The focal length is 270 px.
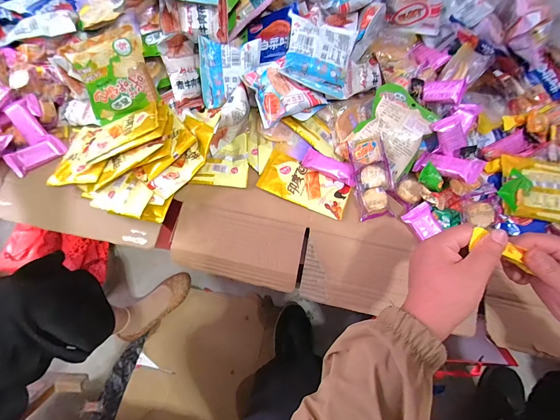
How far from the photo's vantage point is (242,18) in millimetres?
519

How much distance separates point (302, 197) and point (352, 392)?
0.283m

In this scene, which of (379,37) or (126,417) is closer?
(379,37)

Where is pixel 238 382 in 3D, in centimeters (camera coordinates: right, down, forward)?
(-11.8, 48.6, 77.1)

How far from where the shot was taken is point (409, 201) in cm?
44.8

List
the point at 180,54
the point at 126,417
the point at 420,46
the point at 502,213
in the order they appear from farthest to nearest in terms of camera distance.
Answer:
the point at 126,417 > the point at 420,46 > the point at 180,54 > the point at 502,213

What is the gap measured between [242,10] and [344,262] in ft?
1.633

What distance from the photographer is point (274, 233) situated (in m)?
0.458

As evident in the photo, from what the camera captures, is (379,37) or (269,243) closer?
(269,243)

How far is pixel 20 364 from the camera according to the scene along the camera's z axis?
46.6 centimetres

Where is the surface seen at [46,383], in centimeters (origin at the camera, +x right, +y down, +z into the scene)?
(-64.0, 47.5, 75.1)

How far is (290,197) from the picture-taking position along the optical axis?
46.6 cm

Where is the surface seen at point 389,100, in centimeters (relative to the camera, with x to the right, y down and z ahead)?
(18.4, -18.5, 46.3)

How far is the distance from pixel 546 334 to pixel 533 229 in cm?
15.6

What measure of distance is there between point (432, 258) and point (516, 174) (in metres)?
0.268

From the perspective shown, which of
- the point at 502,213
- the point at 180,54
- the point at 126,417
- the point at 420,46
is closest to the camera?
the point at 502,213

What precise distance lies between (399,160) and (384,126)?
0.063 metres

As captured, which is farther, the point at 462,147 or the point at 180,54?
the point at 180,54

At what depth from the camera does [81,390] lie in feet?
2.487

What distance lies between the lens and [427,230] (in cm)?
42.3

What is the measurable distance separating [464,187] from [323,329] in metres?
0.614

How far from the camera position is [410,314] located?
281mm

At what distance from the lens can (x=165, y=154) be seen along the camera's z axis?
465mm
